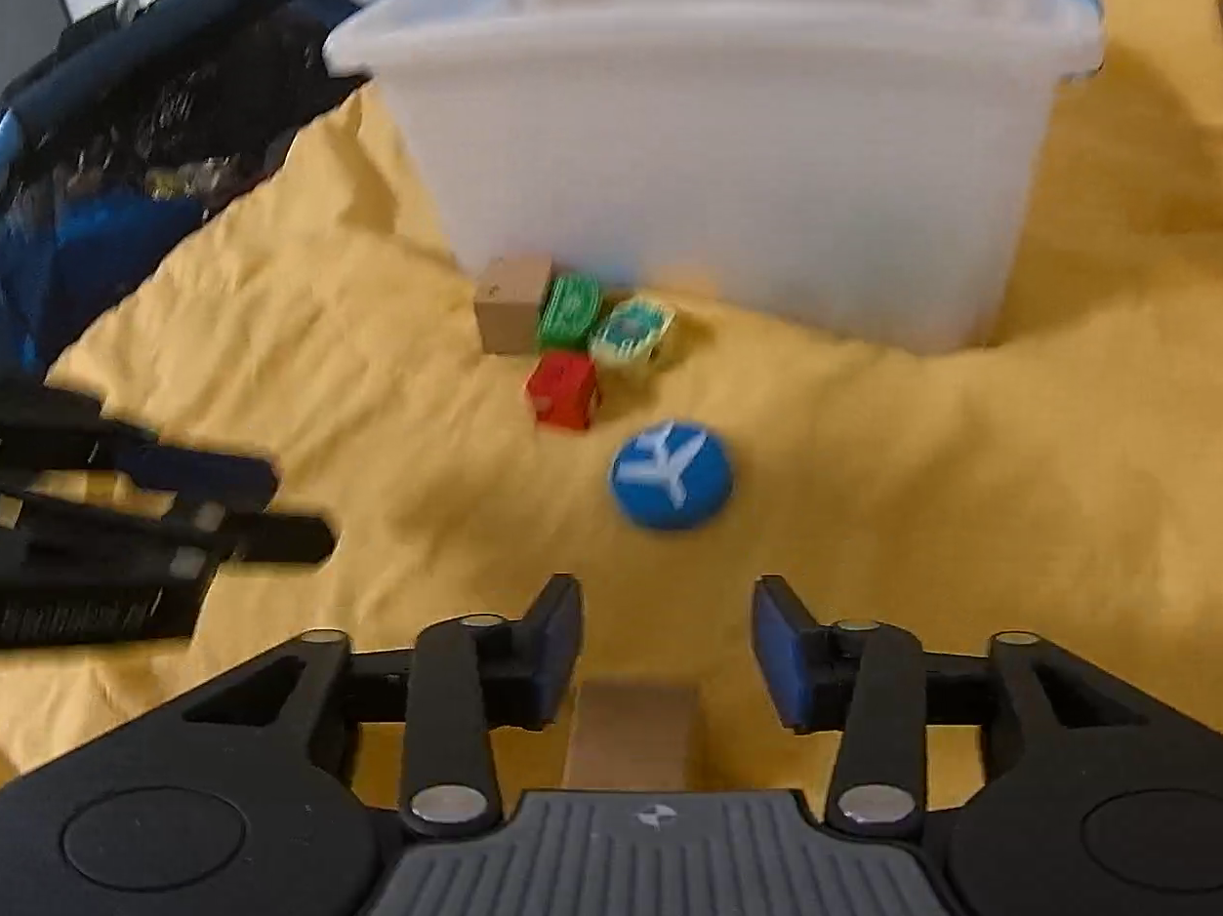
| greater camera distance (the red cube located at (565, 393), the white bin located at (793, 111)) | The red cube |
